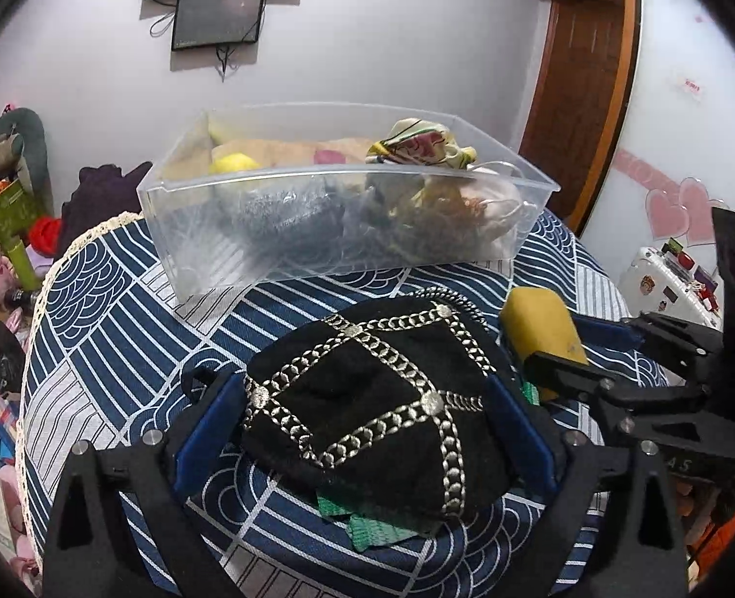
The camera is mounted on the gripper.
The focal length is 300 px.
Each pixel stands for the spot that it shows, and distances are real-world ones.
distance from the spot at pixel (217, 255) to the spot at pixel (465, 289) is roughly 15.3 centimeters
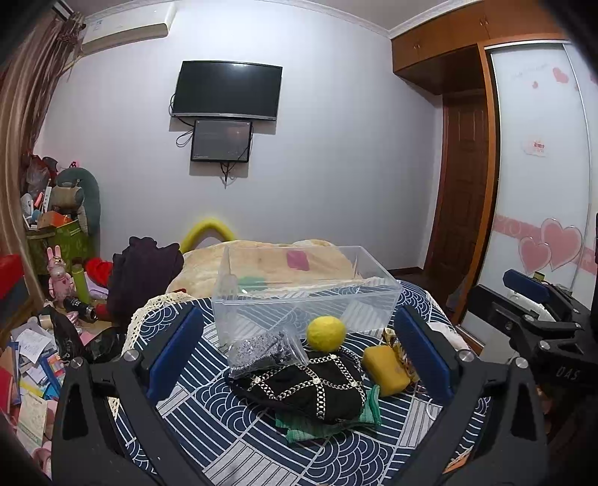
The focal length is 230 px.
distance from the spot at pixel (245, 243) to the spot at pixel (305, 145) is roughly 104.8 centimeters
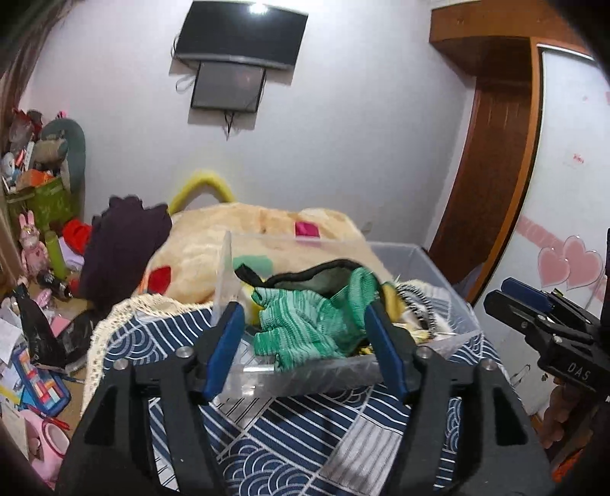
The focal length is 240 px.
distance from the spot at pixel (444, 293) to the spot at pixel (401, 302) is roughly 8.8 centimeters
